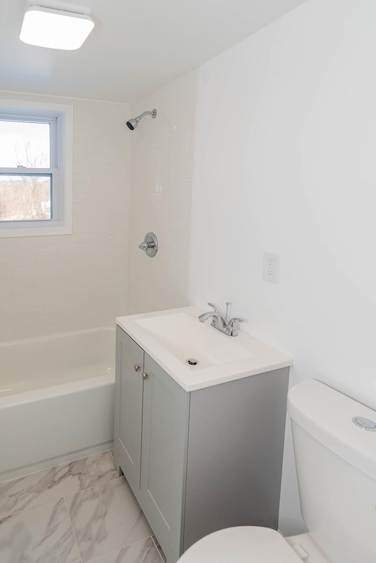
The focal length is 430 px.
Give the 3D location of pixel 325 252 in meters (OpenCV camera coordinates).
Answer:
(0.49, -0.10, 1.53)

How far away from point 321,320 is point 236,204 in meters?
0.74

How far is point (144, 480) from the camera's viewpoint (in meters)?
1.91

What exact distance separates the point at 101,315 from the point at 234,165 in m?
1.87

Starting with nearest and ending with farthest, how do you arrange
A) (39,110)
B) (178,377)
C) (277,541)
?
(277,541) → (178,377) → (39,110)

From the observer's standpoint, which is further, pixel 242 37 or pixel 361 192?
pixel 242 37

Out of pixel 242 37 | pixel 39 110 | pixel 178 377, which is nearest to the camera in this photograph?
pixel 178 377

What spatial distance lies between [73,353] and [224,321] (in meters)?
1.69

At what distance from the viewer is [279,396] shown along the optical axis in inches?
67.8

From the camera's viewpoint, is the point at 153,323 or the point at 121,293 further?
the point at 121,293

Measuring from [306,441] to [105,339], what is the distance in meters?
2.36

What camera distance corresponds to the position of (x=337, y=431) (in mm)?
1189

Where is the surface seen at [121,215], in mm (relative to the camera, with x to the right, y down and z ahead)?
(-520, -512, 3368)

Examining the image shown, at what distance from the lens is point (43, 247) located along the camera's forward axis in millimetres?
3138

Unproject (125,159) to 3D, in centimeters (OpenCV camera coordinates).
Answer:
(-48, -93, 330)

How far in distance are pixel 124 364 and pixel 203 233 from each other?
815 millimetres

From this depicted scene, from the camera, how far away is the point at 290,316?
1718 mm

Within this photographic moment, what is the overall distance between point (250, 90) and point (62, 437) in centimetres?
201

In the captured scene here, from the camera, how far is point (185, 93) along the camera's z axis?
245cm

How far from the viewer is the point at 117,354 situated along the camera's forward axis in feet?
7.20

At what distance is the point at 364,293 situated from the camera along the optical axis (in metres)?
1.38

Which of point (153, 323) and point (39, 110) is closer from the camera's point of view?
point (153, 323)

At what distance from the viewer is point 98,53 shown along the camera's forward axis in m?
2.11
